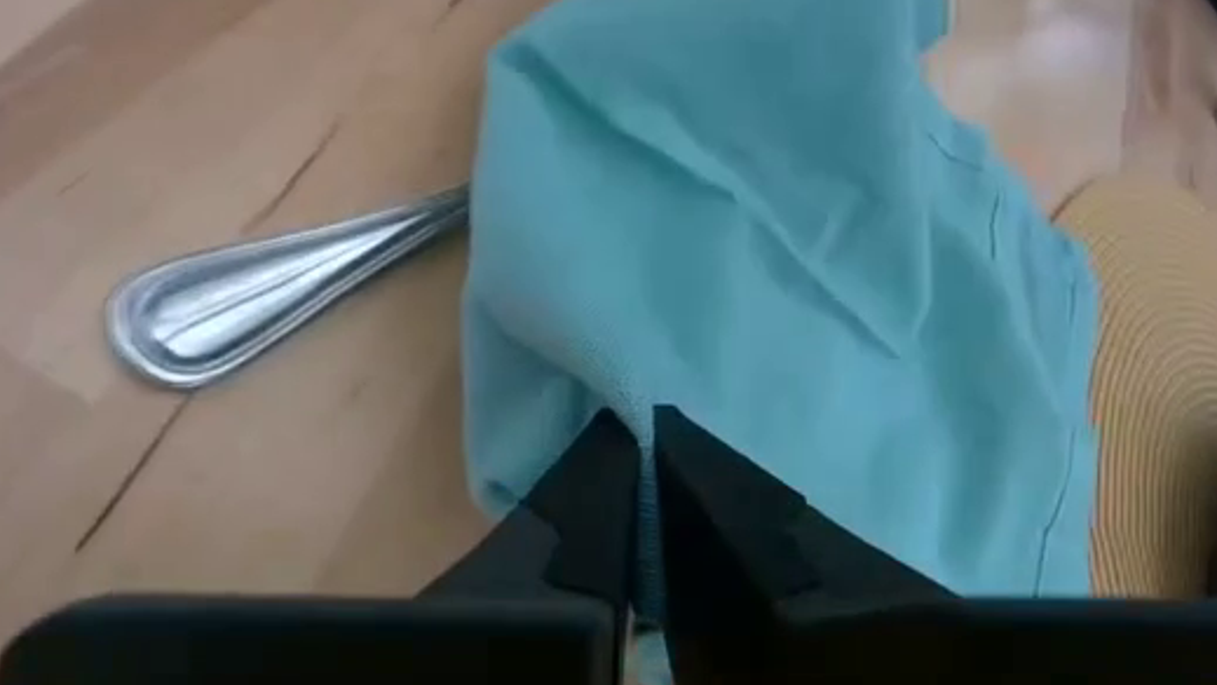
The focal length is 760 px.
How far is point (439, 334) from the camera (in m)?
0.150
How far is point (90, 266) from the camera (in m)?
0.121
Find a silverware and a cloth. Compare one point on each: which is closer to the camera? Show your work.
Silverware: pixel (212, 306), depth ≈ 12.8 cm
Cloth: pixel (774, 259), depth ≈ 18.9 cm
Comparison: 12.8 < 18.9
Closer: silverware
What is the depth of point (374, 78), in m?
0.156
